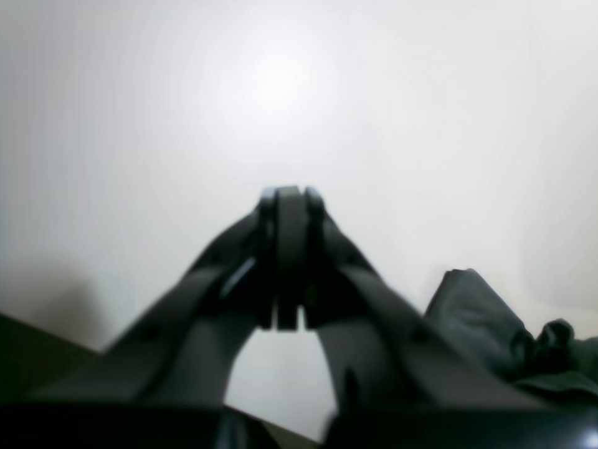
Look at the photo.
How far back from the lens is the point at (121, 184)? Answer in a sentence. The distance from the camera to the point at (121, 184) is 160 mm.
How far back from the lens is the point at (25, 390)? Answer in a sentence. The distance from the camera to the point at (25, 390) is 144 mm.
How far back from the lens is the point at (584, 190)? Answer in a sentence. The distance from the camera to the point at (584, 190) is 471 mm.
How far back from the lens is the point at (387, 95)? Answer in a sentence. The distance from the camera to the point at (387, 95) is 252 mm.
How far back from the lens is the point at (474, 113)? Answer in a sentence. The distance from the camera to the point at (474, 113) is 314 mm.
